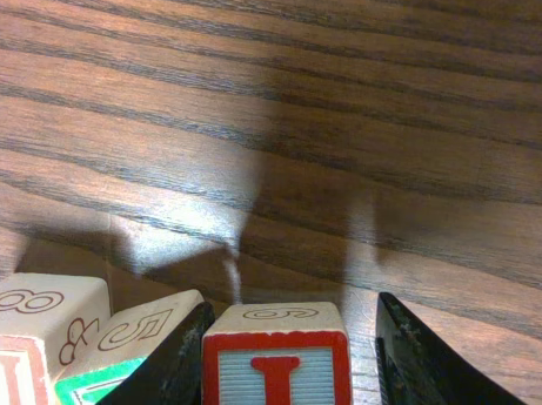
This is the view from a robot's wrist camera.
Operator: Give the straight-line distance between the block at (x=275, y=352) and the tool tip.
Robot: About 2.1 cm from the block at (x=275, y=352).
